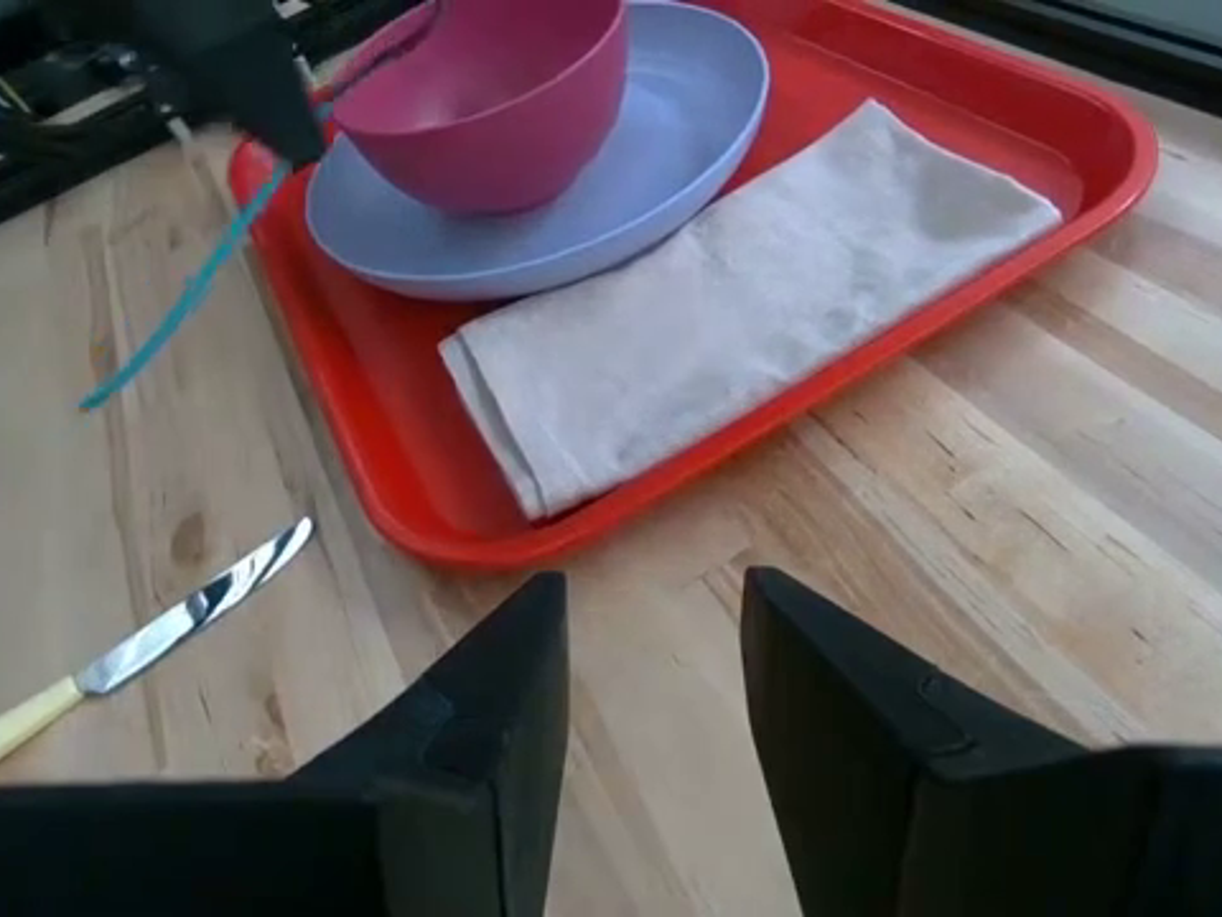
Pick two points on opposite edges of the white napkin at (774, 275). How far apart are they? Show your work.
True size: about 23.1 cm
Endpoints: (483, 437), (975, 164)
Size in the image = sqrt((975 - 483)^2 + (437 - 164)^2) = 563 px
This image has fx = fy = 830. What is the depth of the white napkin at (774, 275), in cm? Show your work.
Depth = focal length * true size / size in the image = 830 * 23.1 / 563 = 34.1 cm
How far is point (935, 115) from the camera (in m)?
0.409
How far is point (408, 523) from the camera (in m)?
0.308
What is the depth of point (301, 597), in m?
0.319
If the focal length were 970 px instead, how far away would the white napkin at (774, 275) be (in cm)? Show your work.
Depth = focal length * true size / size in the image = 970 * 23.1 / 563 = 39.8 cm
